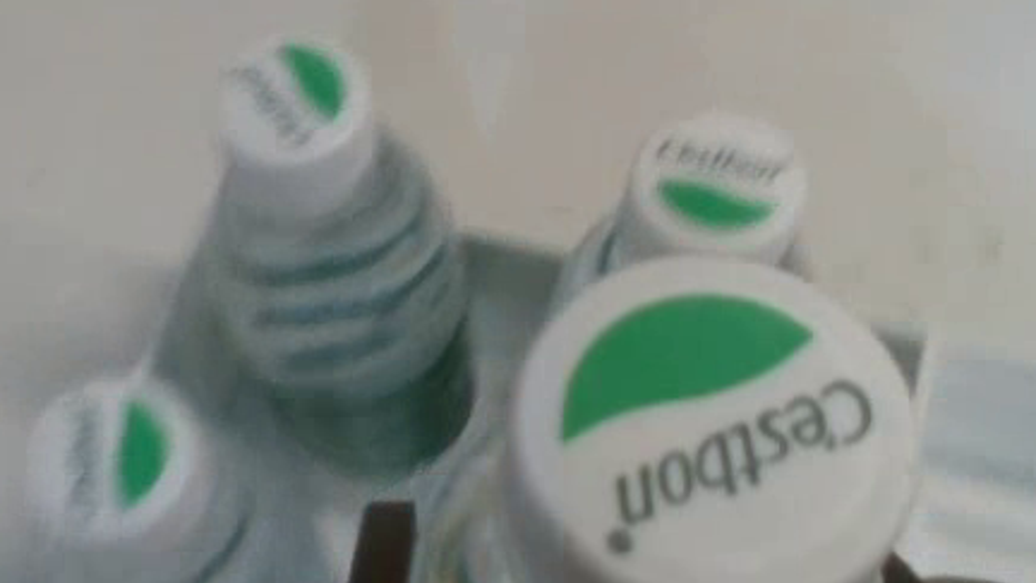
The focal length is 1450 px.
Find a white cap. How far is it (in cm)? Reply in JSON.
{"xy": [713, 423], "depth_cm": 12.1}
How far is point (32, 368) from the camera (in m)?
0.47
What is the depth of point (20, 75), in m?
0.51
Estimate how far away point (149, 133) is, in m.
0.50
